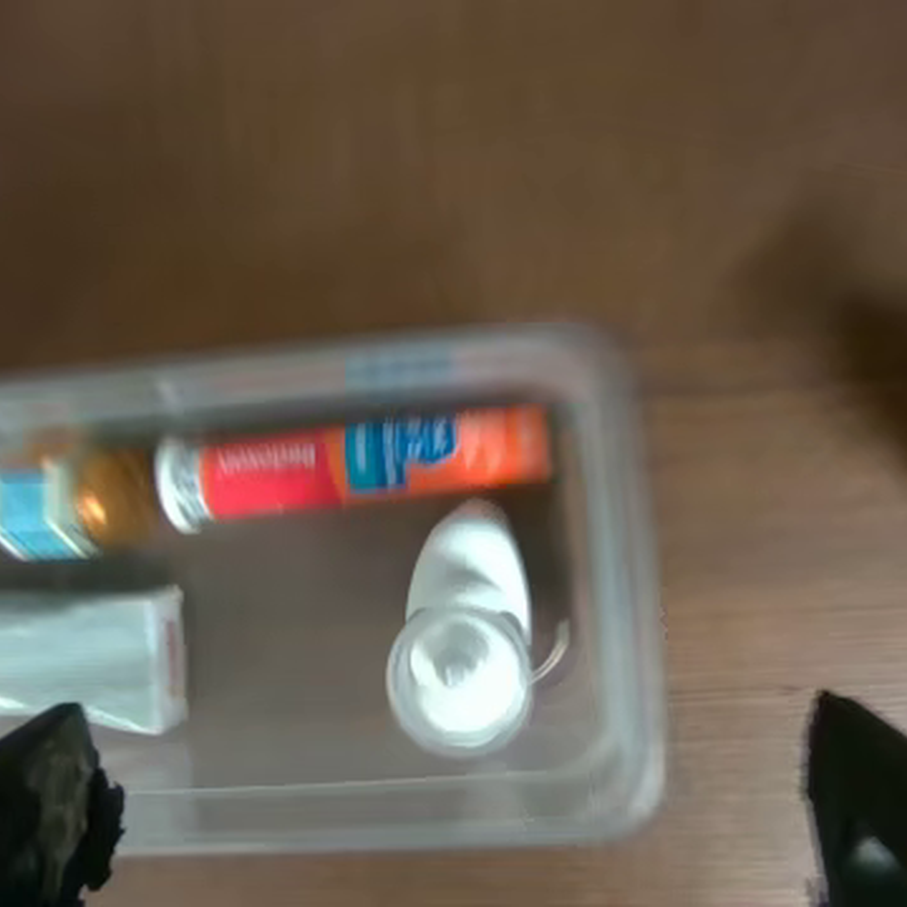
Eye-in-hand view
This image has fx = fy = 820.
Only counting the approach direction, the white bottle at (x=462, y=651) is forward of the fingertip plane by 8.5 centimetres.
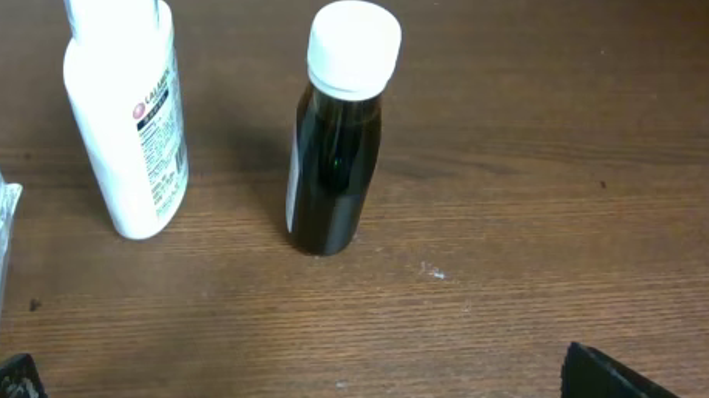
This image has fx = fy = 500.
Only counting the approach direction, the dark bottle at (x=356, y=36) is forward of the fingertip plane by 9.9 centimetres.
